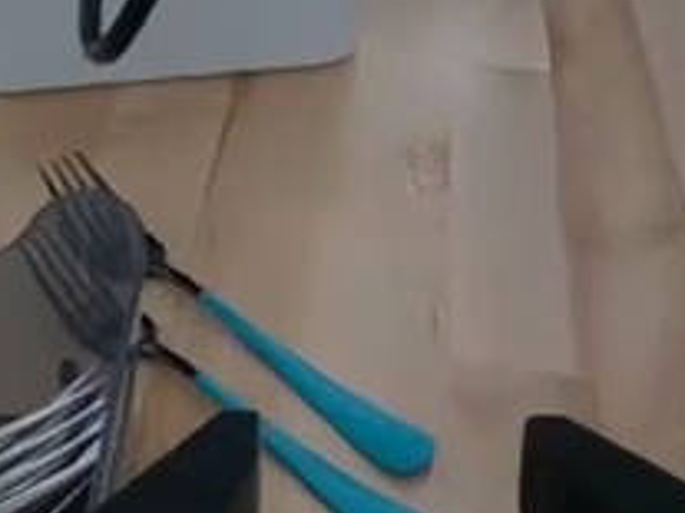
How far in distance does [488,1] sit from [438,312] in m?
0.23

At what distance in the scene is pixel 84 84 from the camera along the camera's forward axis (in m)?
0.45

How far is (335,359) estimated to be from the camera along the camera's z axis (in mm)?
341

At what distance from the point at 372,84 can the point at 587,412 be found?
19.4 cm

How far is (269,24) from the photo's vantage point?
1.489 feet

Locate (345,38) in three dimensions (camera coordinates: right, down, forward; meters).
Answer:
(0.001, -0.095, 0.471)

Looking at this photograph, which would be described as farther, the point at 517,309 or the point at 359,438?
the point at 517,309

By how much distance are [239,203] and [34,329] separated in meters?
0.10

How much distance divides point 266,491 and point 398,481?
0.125 ft

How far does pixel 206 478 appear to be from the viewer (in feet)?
0.28

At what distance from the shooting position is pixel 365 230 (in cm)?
39.1

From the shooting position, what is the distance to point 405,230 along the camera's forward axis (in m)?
0.39

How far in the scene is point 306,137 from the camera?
43.4 centimetres

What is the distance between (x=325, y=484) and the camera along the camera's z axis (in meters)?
0.30

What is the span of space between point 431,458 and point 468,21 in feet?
0.89

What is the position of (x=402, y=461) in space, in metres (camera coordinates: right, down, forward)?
(0.017, 0.059, 0.308)

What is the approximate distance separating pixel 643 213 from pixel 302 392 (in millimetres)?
163

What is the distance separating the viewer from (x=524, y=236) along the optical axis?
0.40 meters

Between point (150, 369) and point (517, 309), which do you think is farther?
point (517, 309)

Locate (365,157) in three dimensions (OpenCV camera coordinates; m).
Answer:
(0.009, -0.039, 0.426)
